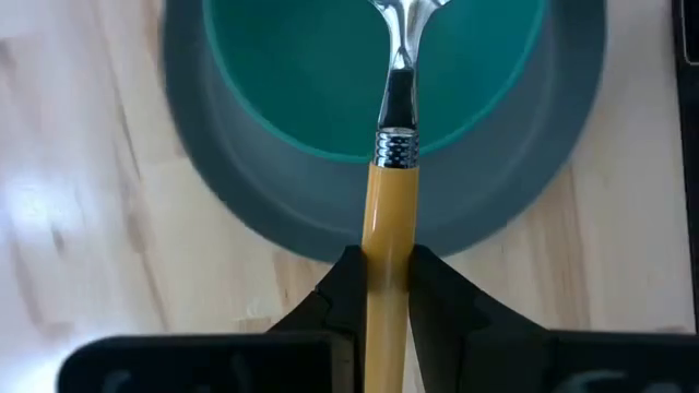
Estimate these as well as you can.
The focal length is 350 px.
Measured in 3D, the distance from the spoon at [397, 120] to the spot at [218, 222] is 8 inches.
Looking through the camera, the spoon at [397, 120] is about 4 inches away.
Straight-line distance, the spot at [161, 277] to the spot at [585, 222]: 12 inches.
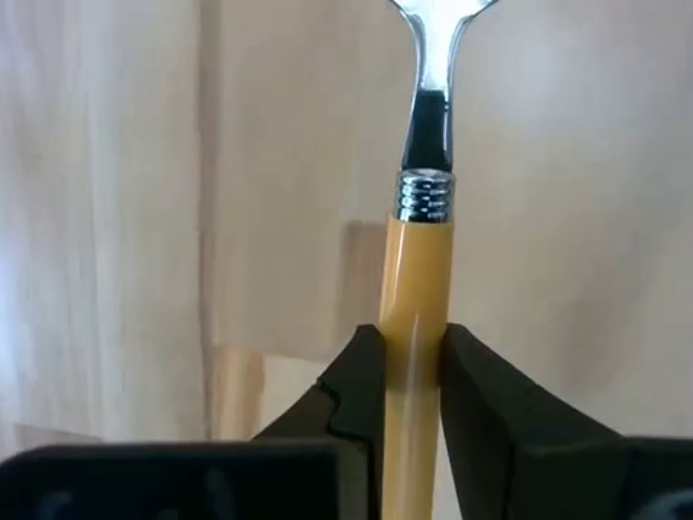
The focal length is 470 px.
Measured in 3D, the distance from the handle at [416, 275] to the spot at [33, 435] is 7 inches.
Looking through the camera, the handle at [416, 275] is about 4 inches away.
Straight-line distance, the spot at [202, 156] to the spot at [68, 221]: 2 inches.
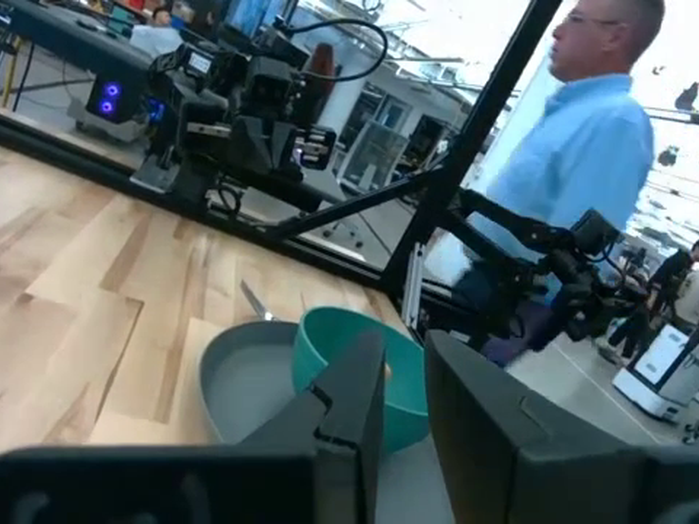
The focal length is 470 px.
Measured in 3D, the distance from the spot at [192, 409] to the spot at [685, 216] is 187 inches.
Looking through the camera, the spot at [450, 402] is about 3 inches away.
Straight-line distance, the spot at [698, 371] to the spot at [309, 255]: 141 inches.
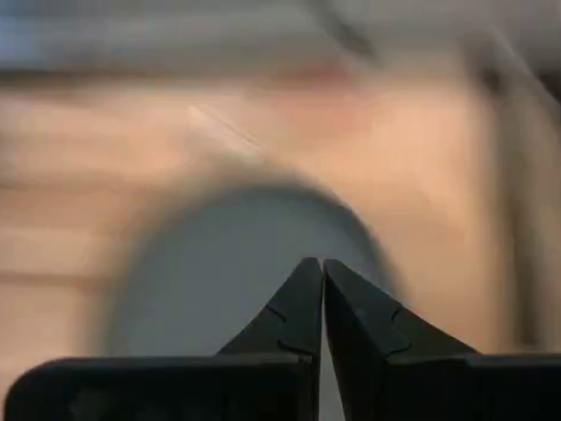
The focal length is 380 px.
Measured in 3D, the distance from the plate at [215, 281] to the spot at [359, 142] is 8 inches.
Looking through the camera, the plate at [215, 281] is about 13 inches away.
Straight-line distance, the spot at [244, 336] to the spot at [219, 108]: 16 inches.
